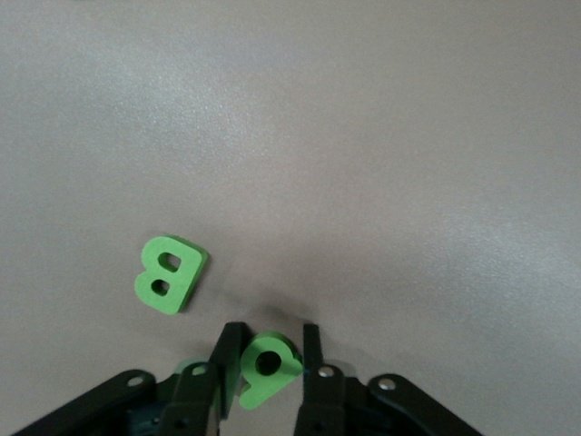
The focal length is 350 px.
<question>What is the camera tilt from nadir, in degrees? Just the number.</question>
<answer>4</answer>
